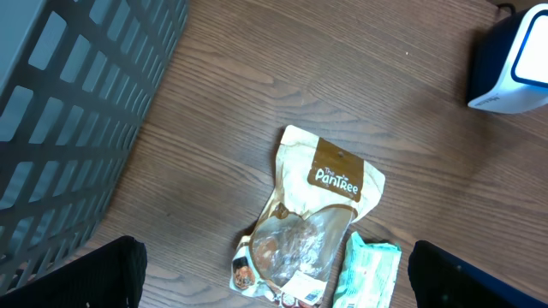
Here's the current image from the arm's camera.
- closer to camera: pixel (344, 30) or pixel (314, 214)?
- Pixel (314, 214) is closer to the camera.
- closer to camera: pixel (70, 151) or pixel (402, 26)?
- Pixel (70, 151) is closer to the camera.
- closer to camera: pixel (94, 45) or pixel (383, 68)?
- Pixel (94, 45) is closer to the camera.
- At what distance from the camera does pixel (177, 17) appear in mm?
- Depth: 304 millimeters.
